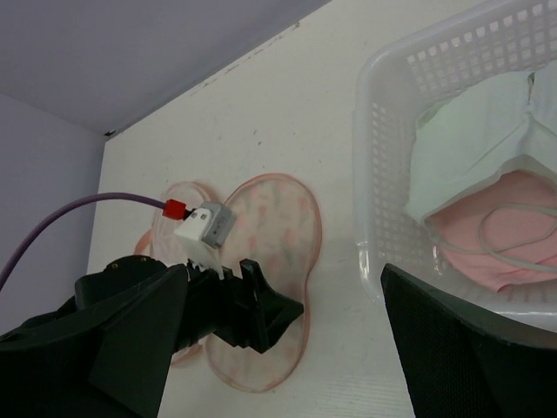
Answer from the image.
Prompt: Along the viewing direction, how far away is the point at (425, 252)?
Response: About 36.0 centimeters from the camera.

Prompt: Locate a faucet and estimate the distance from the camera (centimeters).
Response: I can't tell, because I don't see any faucet.

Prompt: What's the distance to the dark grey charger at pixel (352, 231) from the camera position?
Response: The camera can't see the dark grey charger from here.

Prompt: Is the white lattice basket at pixel (383, 174) less than 60 centimeters from the camera? Return a boolean.
Response: True

